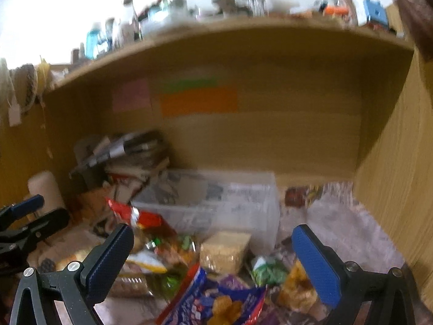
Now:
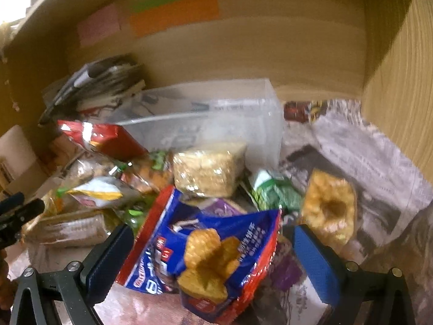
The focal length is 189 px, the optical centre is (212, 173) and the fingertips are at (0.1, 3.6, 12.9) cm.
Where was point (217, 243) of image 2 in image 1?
[230, 303]
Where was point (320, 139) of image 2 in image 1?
[310, 224]
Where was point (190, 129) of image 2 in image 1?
[207, 212]
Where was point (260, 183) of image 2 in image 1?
[258, 266]
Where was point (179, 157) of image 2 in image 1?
[205, 247]
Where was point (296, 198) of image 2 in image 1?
[282, 275]
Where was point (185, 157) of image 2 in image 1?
[209, 246]
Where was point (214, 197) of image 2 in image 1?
[226, 274]
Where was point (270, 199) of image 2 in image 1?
[263, 277]
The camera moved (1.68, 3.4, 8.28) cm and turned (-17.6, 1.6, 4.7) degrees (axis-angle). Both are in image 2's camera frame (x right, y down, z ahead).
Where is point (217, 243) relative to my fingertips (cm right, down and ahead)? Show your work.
In image 1: (230, 303)
Lens distortion: too large to triangulate
Depth ≈ 9.0 cm
Right of the camera ≈ 0.3 cm
Down from the camera ≈ 3.5 cm
From the fingertips = (right, down, depth) - fingertips = (0.3, 3.5, 9.0) - (0.1, 3.6, 12.9) = (0.2, -0.1, -3.9) cm
Between the fingers? maybe
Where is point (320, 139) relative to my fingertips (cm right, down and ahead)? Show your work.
In image 1: (310, 224)
Lens distortion: too large to triangulate
Depth ≈ 25.7 cm
Right of the camera ≈ 16.8 cm
Down from the camera ≈ -5.3 cm
From the fingertips = (right, down, depth) - fingertips = (16.8, -5.3, 25.7) - (0.1, 3.6, 12.9) = (16.7, -8.9, 12.8) cm
Between the fingers? no
